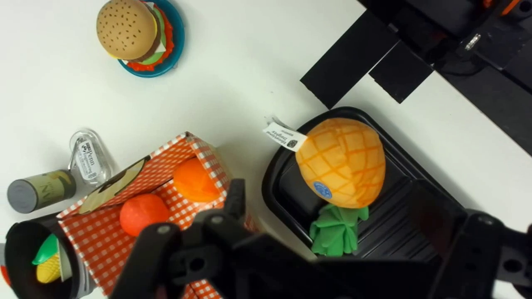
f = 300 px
Operator: Swinging the camera to the left, is the tray at (x=401, y=235) lost from view later or earlier than the middle of the current shot?
Robot: Earlier.
Operator: Which side should I shove the box at (x=102, y=243) from, left or right, so it slides out of the frame across the closer side edge?
Robot: Right.
